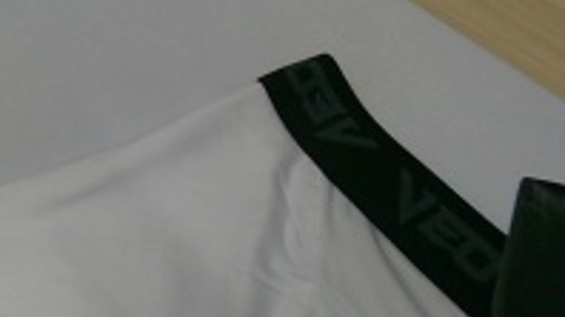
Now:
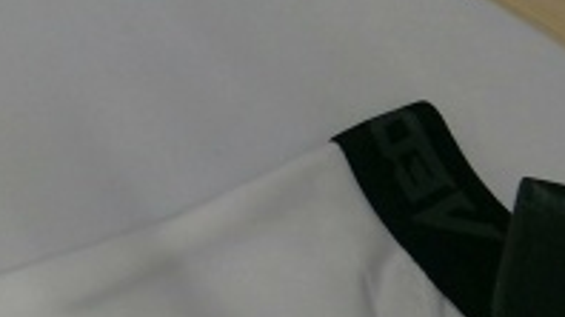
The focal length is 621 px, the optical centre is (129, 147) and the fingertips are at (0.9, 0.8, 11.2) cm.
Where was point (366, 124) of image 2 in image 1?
[283, 70]
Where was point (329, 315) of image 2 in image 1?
[251, 199]
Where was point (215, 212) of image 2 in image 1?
[169, 133]
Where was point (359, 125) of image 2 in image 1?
[278, 70]
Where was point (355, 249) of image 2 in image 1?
[271, 155]
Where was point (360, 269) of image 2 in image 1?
[275, 169]
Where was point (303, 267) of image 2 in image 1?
[234, 168]
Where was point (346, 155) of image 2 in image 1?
[267, 91]
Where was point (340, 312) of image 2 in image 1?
[260, 197]
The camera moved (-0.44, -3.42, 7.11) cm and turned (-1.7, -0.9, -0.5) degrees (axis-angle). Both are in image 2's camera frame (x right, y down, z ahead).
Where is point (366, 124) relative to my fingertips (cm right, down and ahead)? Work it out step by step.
In image 1: (283, 70)
Lens distortion: small
Without the rotation = (283, 70) rotated by (1.7, 0.9, 0.5) degrees = (295, 52)
Parallax in y = 52 − 124 = -72 px
Pixels from centre = 52 − 147 = -95 px
Depth = (focal length × move down − pixels from centre × move ahead) ÷ parallax = (621 × (-3.42) − (-95) × 7.11) ÷ (-72) = (-2123.82 − (-675.45)) ÷ (-72) = -1448.37 ÷ (-72) = 20.1 cm
Right of the camera = (x − centre x) × depth ÷ focal length = (366 − 129) × 20.1 ÷ 621 = 7.7 cm
Down from the camera = (y − centre y) × depth ÷ focal length = (124 − 147) × 20.1 ÷ 621 = -0.7 cm
Offset = (right, down, depth) − fingertips = (7.7, -0.7, 20.1) − (0.9, 0.8, 11.2) = (6.8, -1.5, 8.9) cm
Between the fingers? no
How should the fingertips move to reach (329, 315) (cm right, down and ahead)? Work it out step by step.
In image 1: (251, 199)
Lens distortion: small
Without the rotation = (251, 199) rotated by (1.7, 0.9, 0.5) degrees = (261, 182)
Parallax in y = 182 − 315 = -133 px
Pixels from centre = 182 − 147 = 35 px
Depth = (focal length × move down − pixels from centre × move ahead) ÷ parallax = (621 × (-3.42) − 35 × 7.11) ÷ (-133) = (-2123.82 − 248.85) ÷ (-133) = -2372.67 ÷ (-133) = 17.8 cm
Right of the camera = (x − centre x) × depth ÷ focal length = (329 − 129) × 17.8 ÷ 621 = 5.7 cm
Down from the camera = (y − centre y) × depth ÷ focal length = (315 − 147) × 17.8 ÷ 621 = 4.8 cm
Offset = (right, down, depth) − fingertips = (5.7, 4.8, 17.8) − (0.9, 0.8, 11.2) = (4.8, 4.0, 6.6) cm
Between the fingers? no
